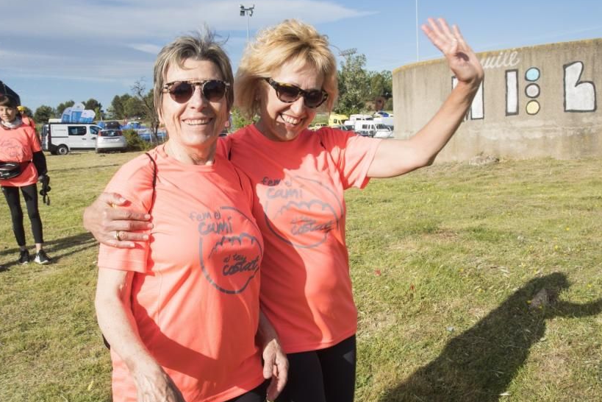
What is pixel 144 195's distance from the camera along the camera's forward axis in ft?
5.64

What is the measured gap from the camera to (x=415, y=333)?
4583mm

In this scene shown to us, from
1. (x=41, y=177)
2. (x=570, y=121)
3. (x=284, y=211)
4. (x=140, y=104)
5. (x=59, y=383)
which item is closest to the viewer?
(x=284, y=211)

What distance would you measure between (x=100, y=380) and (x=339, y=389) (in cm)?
249

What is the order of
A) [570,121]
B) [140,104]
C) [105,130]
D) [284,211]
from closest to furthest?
[284,211]
[570,121]
[105,130]
[140,104]

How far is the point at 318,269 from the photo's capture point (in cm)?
220

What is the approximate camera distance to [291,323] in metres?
2.20

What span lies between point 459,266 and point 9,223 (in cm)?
837

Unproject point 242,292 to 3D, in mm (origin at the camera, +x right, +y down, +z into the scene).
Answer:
(-198, 308, 1851)

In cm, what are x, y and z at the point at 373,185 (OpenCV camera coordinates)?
(170, -37, 1319)

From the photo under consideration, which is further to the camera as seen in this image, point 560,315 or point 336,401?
point 560,315

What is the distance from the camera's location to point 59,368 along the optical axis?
431cm

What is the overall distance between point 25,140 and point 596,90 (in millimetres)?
13493

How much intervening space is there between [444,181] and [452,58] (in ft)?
37.2

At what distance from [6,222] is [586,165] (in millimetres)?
13061

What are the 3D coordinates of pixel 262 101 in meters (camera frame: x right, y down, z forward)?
(-0.17, -0.43, 2.36)

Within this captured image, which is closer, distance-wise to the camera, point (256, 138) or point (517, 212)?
point (256, 138)

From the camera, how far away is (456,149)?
16.6 meters

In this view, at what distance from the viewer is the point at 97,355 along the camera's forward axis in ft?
14.8

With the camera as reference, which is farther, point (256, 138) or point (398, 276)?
point (398, 276)

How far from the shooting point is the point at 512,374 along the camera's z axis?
12.7 feet

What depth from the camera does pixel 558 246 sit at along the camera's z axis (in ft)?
20.5

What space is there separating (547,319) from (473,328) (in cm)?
57
